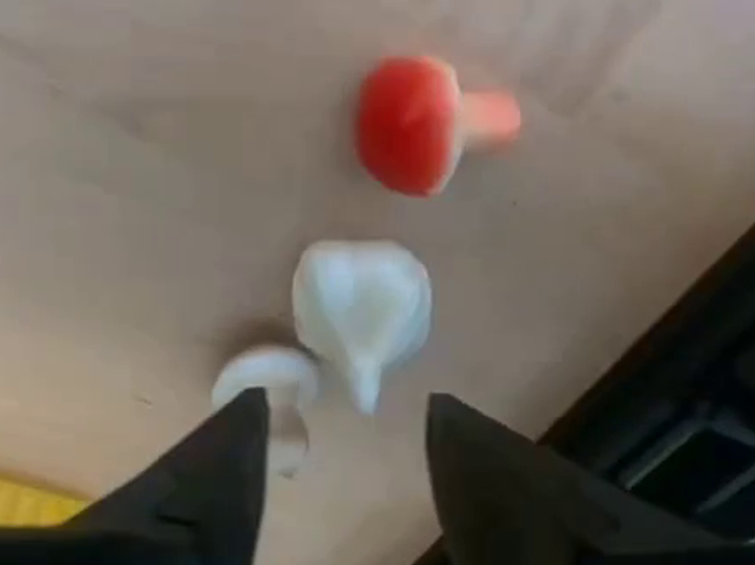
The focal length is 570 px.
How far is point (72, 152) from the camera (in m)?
0.13
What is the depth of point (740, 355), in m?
0.14
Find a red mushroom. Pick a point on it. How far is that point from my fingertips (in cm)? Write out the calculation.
Where the fingertips would meet: at (356, 413), depth ≈ 10.9 cm
Red mushroom: at (420, 122), depth ≈ 10.7 cm
Ahead = object depth − fingertip depth = 10.7 − 10.9 = -0.2 cm
Right of the fingertips ≈ 1.2 cm
Down from the fingertips ≈ -5.6 cm
Total distance = √(ahead² + right² + down²) = √((-0.2)² + 1.2² + (-5.6)²) = 5.7 cm
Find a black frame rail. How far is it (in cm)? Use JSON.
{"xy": [715, 383], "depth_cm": 15.8}
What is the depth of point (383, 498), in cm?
20.2
